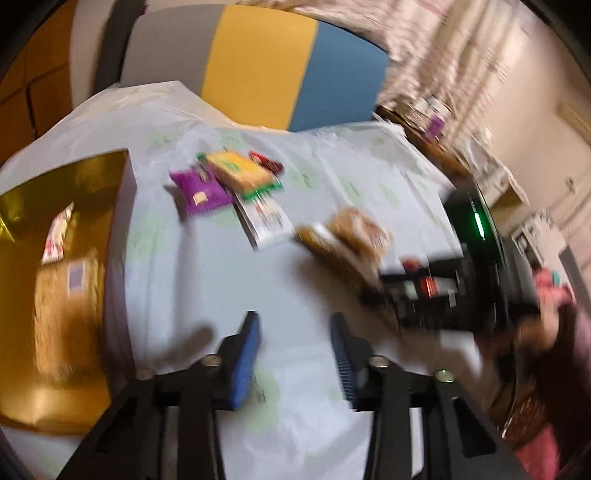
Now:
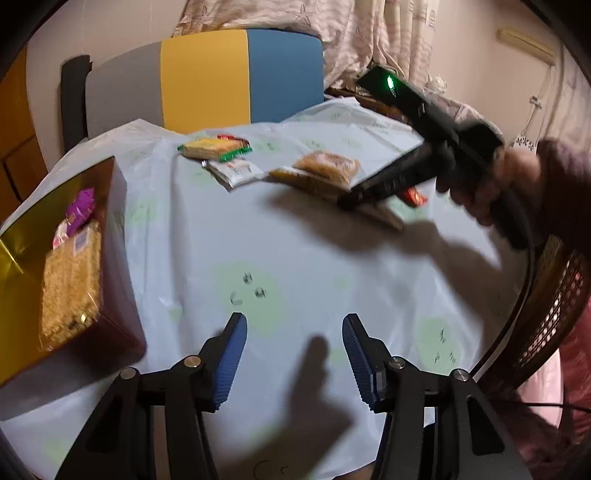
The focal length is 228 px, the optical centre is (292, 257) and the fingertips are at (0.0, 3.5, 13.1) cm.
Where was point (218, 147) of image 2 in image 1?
[243, 177]
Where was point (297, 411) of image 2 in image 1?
out of view
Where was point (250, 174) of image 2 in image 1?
[279, 230]
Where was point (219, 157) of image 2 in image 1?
[244, 193]
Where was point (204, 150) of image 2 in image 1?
[227, 175]
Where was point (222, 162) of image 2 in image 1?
[248, 200]
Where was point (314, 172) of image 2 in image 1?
[346, 243]
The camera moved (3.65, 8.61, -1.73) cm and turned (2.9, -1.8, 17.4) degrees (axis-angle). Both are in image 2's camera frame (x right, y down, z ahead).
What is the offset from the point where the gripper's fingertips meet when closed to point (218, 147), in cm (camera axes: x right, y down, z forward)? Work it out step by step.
Same point in image 1: (243, 177)
Lens distortion: too large to triangulate
Depth by eye ≈ 27.7 cm
Right of the camera ≈ -10.3 cm
Down from the camera ≈ -15.3 cm
Offset = (right, down, depth) − fingertips = (-10.3, -15.3, 27.7) − (0.0, 3.5, 13.1) = (-10.3, -18.8, 14.6) cm
Would the fingertips close on that exact spot? no
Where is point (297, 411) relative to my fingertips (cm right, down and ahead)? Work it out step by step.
Same point in image 1: out of view, so can't triangulate
Depth by eye ≈ 11.3 cm
Right of the camera ≈ 0.3 cm
Down from the camera ≈ 9.1 cm
Offset = (right, down, depth) − fingertips = (0.3, 9.1, 11.3) − (0.0, 3.5, 13.1) = (0.3, 5.6, -1.8) cm
Would the fingertips close on that exact spot? no
